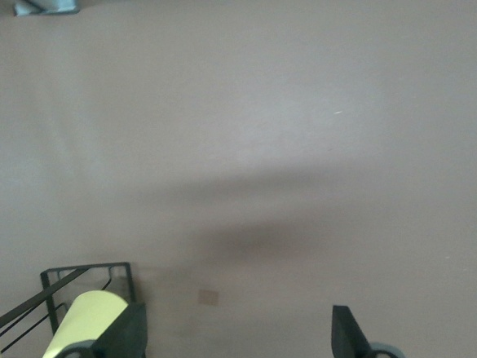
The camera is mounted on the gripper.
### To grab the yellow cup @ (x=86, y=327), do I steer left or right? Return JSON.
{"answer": "left"}

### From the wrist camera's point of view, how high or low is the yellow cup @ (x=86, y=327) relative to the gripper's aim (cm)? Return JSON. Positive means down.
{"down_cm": 8.2}

